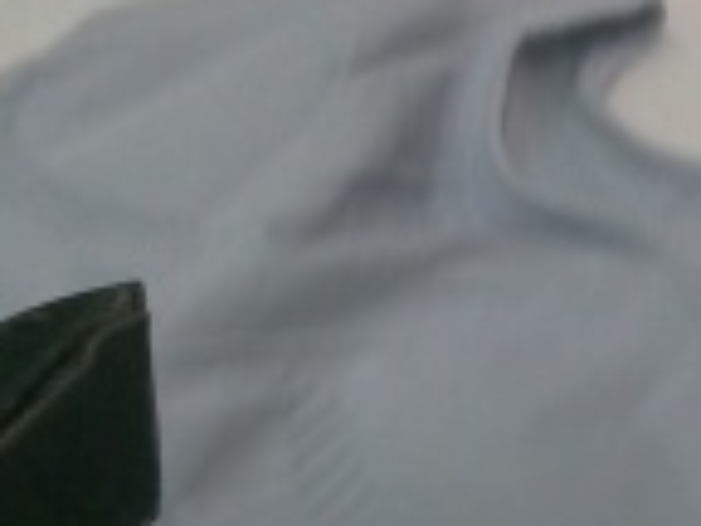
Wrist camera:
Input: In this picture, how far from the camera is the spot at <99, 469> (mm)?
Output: 83 mm.
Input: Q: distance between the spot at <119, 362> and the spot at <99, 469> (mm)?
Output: 8 mm.
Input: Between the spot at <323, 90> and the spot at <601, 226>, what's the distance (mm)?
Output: 87 mm.
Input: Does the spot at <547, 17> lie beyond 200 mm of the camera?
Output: Yep.
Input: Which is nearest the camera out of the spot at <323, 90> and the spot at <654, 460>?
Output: The spot at <654, 460>.
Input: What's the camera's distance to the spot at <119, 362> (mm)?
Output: 86 mm.
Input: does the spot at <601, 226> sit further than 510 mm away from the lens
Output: Nope.
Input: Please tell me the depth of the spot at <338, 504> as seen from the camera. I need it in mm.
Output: 231 mm.
